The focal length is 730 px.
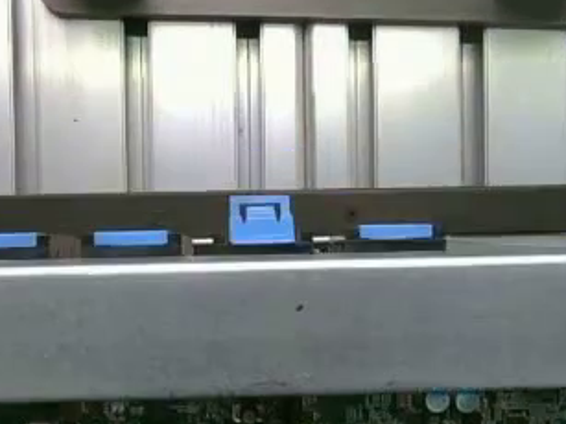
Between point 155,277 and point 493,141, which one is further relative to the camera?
point 493,141

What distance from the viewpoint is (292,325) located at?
90 mm

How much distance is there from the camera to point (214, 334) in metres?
0.089

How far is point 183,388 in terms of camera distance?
89 millimetres

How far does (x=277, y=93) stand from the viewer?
0.853 feet

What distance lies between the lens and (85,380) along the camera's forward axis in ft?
0.290

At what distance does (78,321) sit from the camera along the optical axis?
89mm

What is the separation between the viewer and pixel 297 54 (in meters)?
0.261

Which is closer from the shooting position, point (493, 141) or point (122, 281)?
point (122, 281)

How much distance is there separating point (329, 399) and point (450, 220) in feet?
0.236

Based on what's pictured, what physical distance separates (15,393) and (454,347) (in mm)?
55

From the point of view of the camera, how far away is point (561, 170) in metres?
0.261

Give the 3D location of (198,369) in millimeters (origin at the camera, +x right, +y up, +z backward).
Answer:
(-11, -20, -89)

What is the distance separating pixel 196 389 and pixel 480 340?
0.036 meters

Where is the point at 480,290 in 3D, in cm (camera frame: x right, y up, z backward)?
(2.5, -1.0, -9.1)

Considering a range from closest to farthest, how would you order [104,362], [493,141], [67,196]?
1. [104,362]
2. [67,196]
3. [493,141]

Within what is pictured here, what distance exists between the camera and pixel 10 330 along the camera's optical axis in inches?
3.47

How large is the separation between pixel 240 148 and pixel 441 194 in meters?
0.071

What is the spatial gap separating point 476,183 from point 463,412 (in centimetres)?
8.0

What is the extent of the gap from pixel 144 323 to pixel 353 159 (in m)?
0.178

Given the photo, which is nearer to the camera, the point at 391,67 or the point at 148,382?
the point at 148,382

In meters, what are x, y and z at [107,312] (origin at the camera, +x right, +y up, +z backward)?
(-0.022, -0.012, -0.089)

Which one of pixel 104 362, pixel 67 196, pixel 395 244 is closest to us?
pixel 104 362
